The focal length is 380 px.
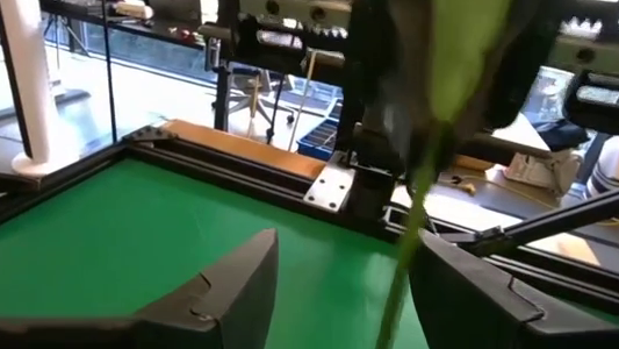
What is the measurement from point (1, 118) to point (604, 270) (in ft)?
10.902

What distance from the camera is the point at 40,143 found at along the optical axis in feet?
6.762

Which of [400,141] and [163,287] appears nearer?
[400,141]

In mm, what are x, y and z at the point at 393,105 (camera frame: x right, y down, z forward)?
(27, -23, 124)

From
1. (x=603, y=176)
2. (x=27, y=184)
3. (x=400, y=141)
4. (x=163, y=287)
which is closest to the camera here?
(x=400, y=141)

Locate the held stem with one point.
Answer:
(396,305)

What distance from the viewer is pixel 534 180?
2.918m

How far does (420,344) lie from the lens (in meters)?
0.358

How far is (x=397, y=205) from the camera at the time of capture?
1.686 ft

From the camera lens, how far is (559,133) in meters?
2.822

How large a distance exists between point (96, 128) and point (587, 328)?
3.063m

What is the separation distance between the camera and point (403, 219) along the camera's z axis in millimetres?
509

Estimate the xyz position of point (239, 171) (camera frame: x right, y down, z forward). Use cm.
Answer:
(-10.7, -0.4, 58.1)

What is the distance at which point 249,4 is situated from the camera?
0.492 ft

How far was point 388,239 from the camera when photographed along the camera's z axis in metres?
0.493

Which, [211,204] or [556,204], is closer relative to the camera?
[211,204]

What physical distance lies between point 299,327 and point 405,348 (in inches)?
4.05

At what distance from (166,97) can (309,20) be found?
11.234ft
